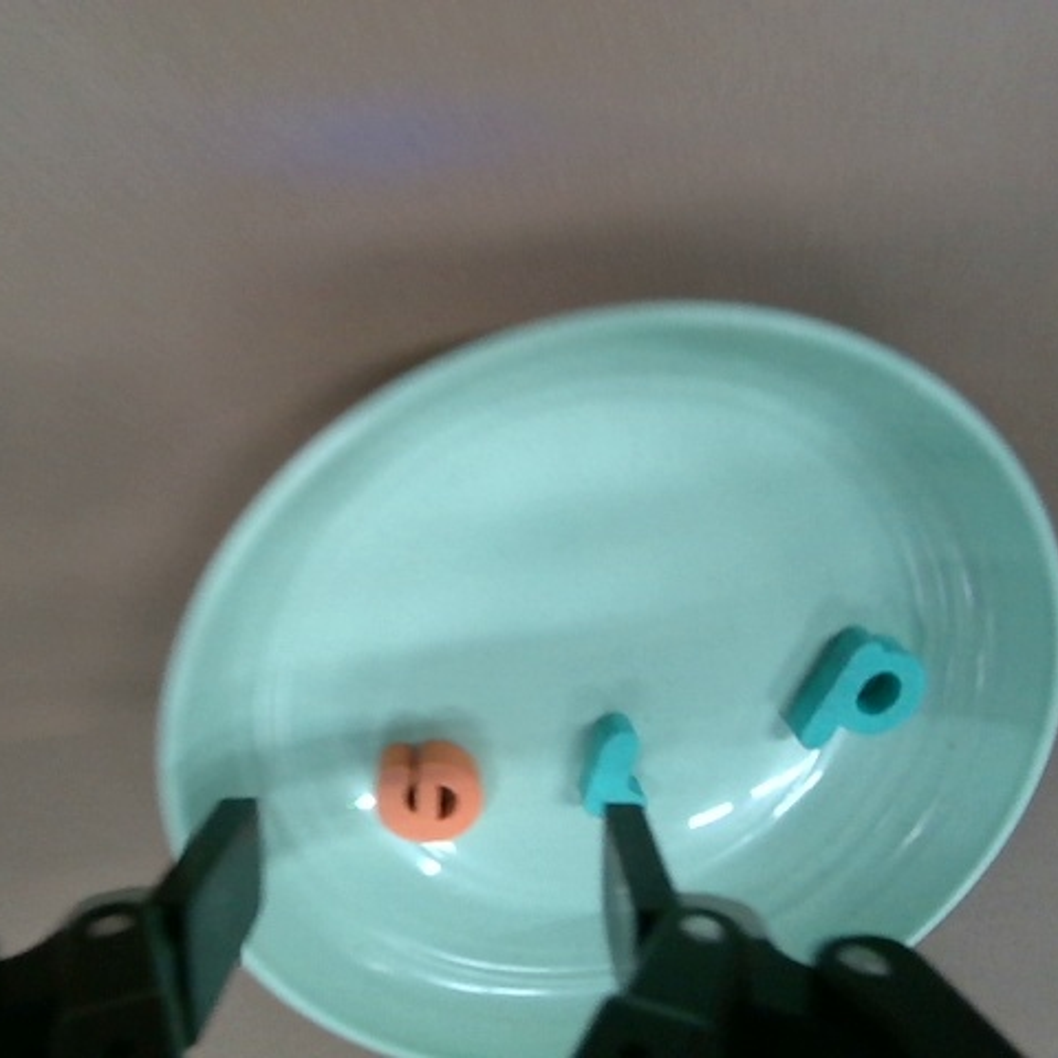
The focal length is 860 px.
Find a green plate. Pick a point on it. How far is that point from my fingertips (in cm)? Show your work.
Where the fingertips would meet: at (436, 843), depth ≈ 16.4 cm
Green plate: at (620, 508), depth ≈ 18.5 cm
Ahead = object depth - fingertip depth = 18.5 - 16.4 = 2.1 cm
Right of the fingertips ≈ 3.9 cm
Down from the fingertips ≈ -6.5 cm
Distance = √(ahead² + right² + down²) = √(2.1² + 3.9² + (-6.5)²) = 7.9 cm
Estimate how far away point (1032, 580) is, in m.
0.182
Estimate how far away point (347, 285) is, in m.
0.165
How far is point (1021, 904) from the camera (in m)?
0.256
